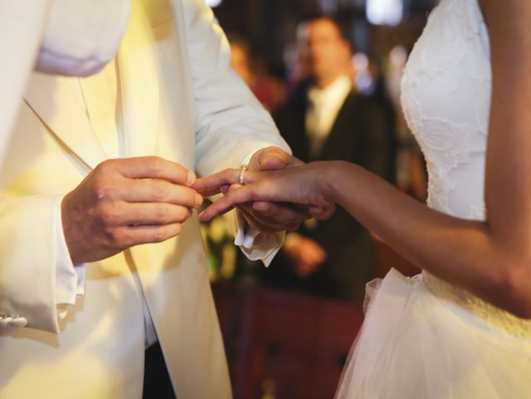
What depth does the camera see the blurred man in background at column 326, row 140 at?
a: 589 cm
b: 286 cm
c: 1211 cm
b
